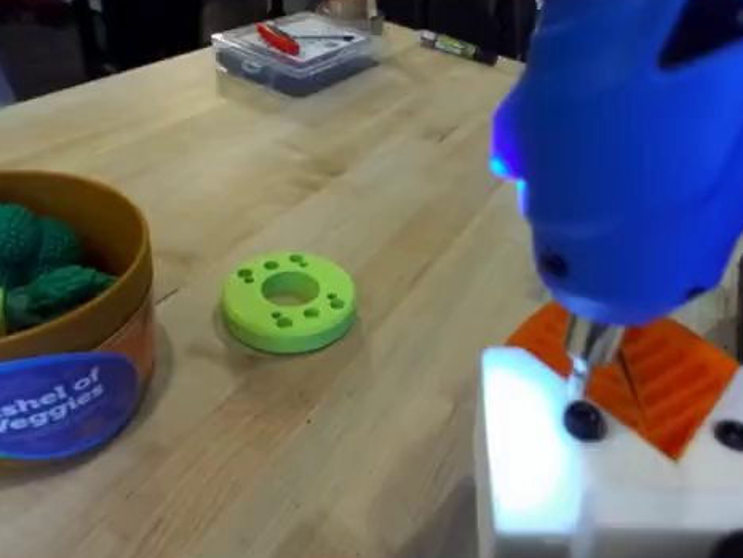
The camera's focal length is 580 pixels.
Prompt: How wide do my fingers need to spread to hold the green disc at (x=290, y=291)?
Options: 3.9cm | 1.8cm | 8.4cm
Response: 8.4cm

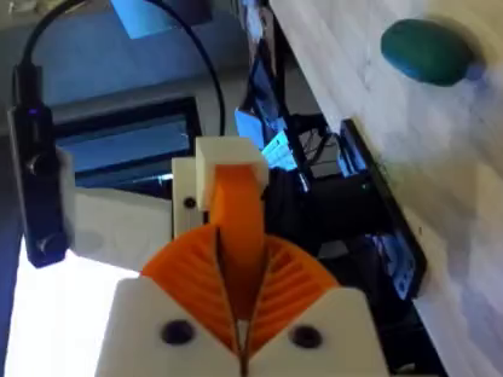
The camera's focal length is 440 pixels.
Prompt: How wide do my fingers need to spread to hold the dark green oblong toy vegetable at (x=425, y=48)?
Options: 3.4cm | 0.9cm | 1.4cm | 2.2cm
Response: 3.4cm

